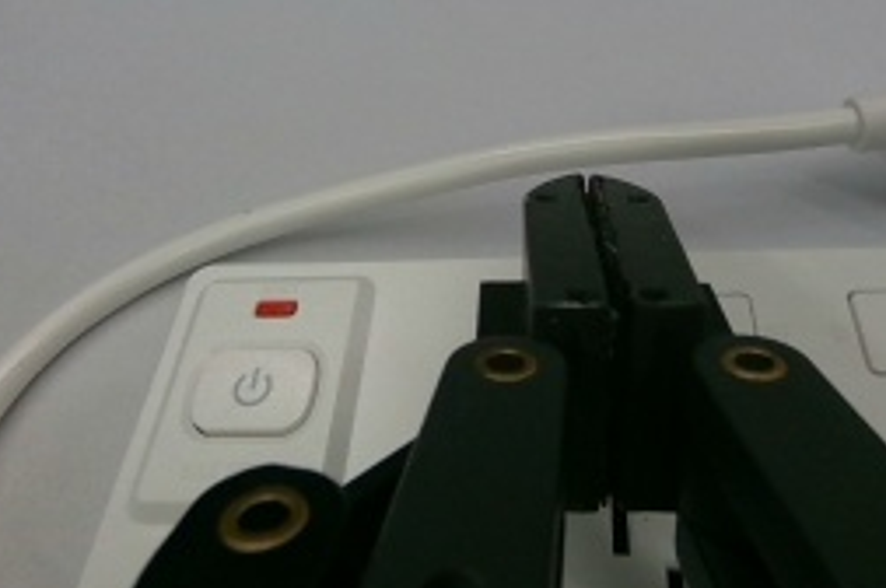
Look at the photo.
End to end, the button at x=257, y=383 spans about 1.8 centimetres.
Width-wise, the button at x=257, y=383 comes in at 1.3 centimetres.
